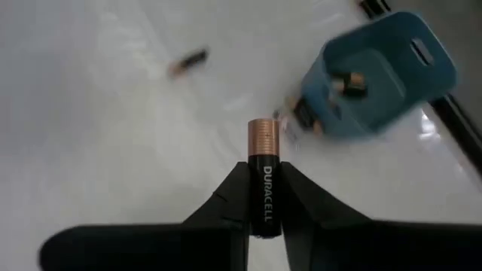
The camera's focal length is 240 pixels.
> Could you tell me the width of the blue bin at pixel 392,50?
~0.159 m
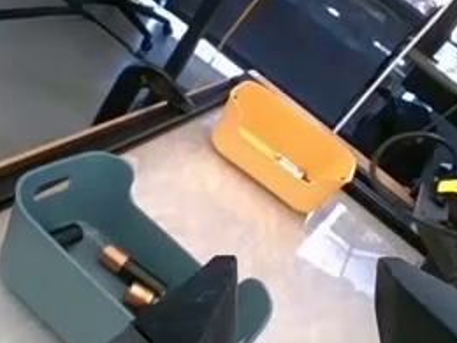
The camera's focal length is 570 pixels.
> Could you tell me the width of the orange bin at pixel 269,129?
~0.142 m
